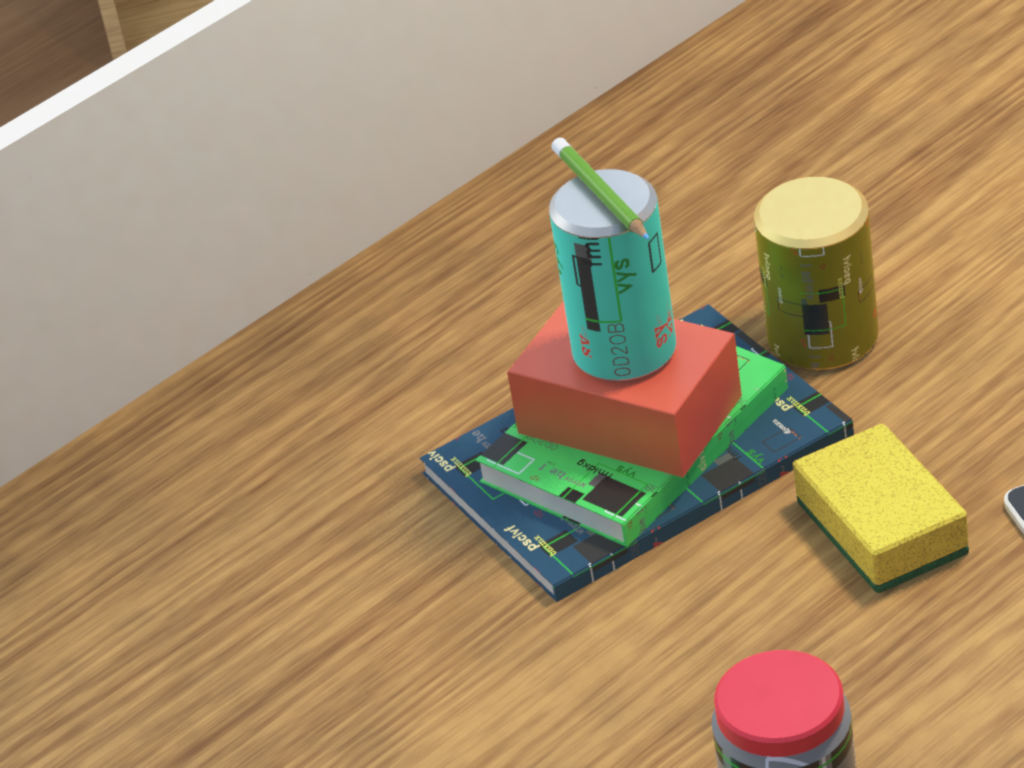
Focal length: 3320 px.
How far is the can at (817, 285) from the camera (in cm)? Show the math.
Actual span: about 12.7 cm
Endpoints: (808, 177), (824, 369)
Span in pixels = sqrt((824 - 808)^2 + (369 - 177)^2) = 193 px
Distance from the camera = focal length * actual span / span in pixels = 3320 * 12.7 / 193 = 218.5 cm
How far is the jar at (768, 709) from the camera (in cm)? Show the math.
Actual span: about 7.5 cm
Endpoints: (714, 709), (849, 709)
Span in pixels = 849 - 714 = 135 px
Distance from the camera = focal length * actual span / span in pixels = 3320 * 7.5 / 135 = 184.4 cm
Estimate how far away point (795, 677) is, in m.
1.85
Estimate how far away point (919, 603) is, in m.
2.01
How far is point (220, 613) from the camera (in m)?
2.09
